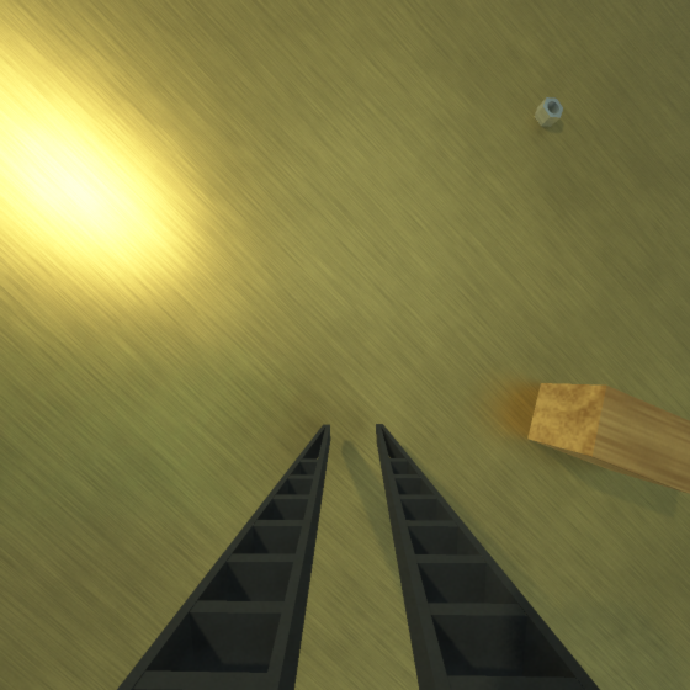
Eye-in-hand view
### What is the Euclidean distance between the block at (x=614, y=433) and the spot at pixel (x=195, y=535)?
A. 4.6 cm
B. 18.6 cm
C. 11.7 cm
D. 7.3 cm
B. 18.6 cm

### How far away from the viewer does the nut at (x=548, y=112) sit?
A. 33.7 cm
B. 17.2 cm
B. 17.2 cm

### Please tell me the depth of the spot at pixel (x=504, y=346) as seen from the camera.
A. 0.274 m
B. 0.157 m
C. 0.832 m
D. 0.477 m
B. 0.157 m

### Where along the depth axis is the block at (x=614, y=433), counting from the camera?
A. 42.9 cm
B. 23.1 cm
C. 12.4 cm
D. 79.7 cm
C. 12.4 cm

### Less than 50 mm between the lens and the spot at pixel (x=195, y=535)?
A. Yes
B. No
B. No

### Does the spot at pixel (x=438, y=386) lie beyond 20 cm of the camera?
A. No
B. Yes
A. No

